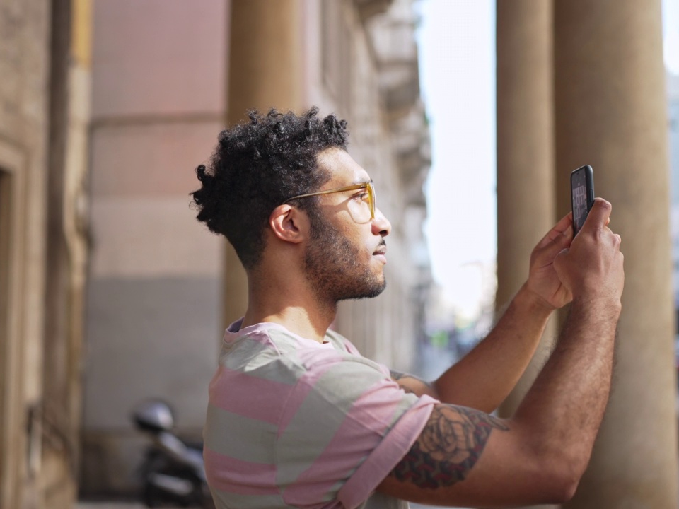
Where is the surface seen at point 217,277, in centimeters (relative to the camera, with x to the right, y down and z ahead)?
(-172, 32, 1172)

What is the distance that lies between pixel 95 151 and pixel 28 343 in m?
5.07

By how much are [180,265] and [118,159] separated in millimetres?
1905

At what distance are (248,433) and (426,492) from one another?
1.28 feet

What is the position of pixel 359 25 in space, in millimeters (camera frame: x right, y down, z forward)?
(484, -5486, 19872)

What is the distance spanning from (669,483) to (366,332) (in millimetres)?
15759

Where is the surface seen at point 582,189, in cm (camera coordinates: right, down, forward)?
(58, -16, 198)

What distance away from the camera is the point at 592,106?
3656 millimetres

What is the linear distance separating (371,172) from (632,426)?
1713 centimetres

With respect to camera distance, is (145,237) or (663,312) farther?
(145,237)

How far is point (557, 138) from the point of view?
3815 millimetres

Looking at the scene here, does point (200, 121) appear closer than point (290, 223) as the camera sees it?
No

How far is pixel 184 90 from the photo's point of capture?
1224cm

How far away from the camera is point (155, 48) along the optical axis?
1244 centimetres

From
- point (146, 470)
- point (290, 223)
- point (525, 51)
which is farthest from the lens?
point (146, 470)

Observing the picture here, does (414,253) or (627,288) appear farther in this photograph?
(414,253)

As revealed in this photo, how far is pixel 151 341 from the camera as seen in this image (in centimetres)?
1183

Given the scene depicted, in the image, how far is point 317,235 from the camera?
6.85 feet

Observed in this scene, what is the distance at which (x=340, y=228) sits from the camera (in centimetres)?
209

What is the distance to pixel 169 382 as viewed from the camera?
11628 millimetres

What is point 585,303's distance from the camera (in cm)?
177

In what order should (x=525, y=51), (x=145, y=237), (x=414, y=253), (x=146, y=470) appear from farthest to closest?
(x=414, y=253) > (x=145, y=237) > (x=146, y=470) > (x=525, y=51)

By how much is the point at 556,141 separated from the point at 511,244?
2.21 m
